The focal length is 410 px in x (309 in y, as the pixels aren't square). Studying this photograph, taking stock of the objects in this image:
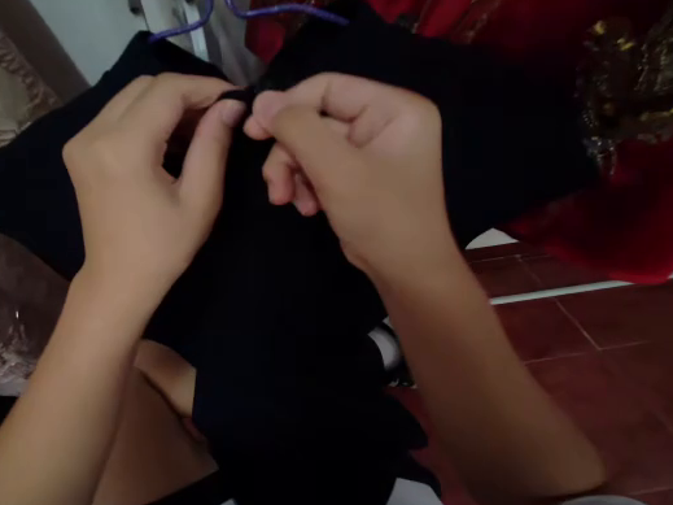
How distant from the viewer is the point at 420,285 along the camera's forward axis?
202 millimetres

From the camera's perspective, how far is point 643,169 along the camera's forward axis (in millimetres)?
333

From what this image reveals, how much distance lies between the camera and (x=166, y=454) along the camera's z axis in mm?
363

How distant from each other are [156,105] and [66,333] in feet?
0.500

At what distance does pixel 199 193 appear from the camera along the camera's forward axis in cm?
19.0

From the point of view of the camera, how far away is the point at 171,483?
35.4 cm

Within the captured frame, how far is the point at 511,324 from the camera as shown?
51.41 inches

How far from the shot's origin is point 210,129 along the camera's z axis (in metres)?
0.195

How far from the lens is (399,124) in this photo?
189mm

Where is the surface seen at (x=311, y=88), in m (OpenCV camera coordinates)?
(-0.014, -0.092, 0.198)

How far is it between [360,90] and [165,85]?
0.082m

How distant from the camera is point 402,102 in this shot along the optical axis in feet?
0.633

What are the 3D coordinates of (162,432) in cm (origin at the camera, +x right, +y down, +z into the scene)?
(-17.7, 24.8, 36.8)

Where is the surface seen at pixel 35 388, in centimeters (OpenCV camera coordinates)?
(-16.3, 9.7, 18.3)
